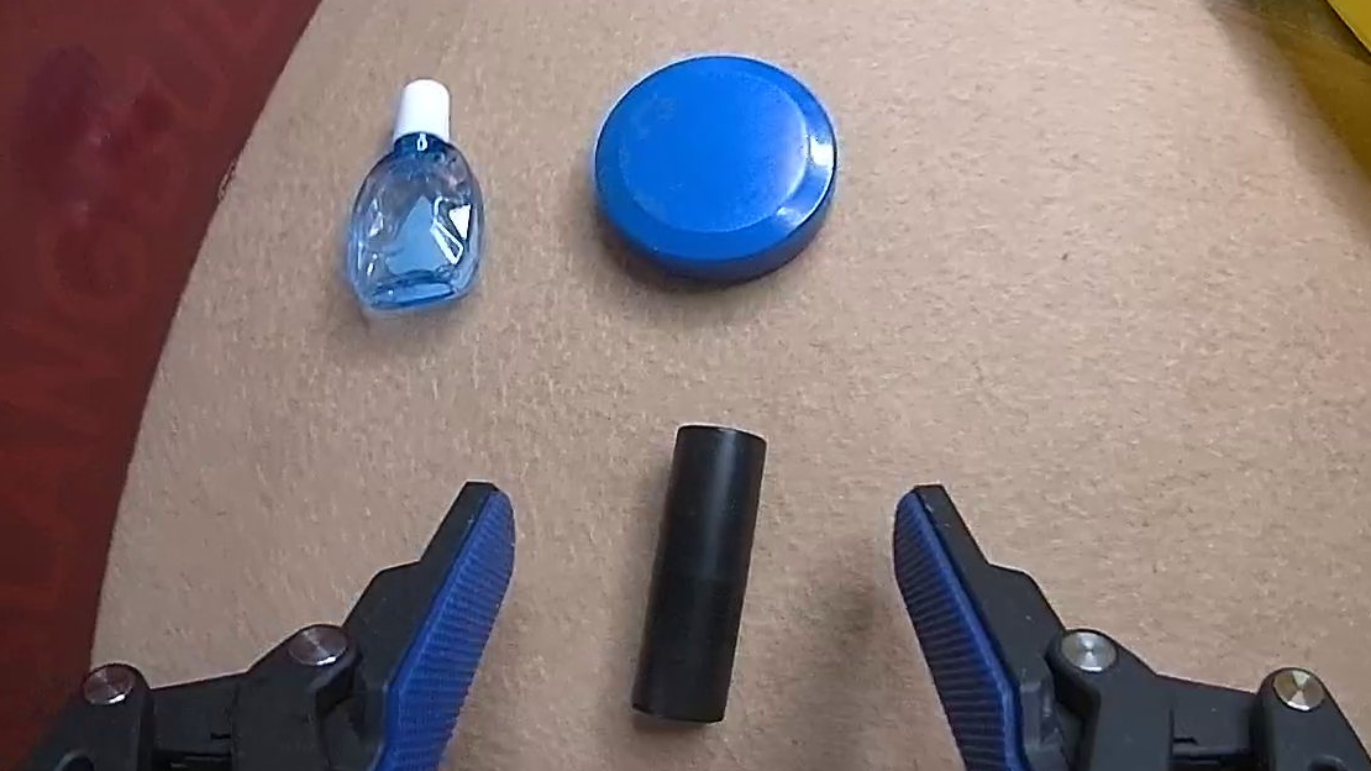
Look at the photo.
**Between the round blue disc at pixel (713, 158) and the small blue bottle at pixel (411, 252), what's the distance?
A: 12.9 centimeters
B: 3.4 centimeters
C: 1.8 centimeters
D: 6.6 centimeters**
D

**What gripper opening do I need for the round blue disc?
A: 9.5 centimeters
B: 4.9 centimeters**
B

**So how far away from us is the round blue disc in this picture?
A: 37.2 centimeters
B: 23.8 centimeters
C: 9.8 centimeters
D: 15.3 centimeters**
D

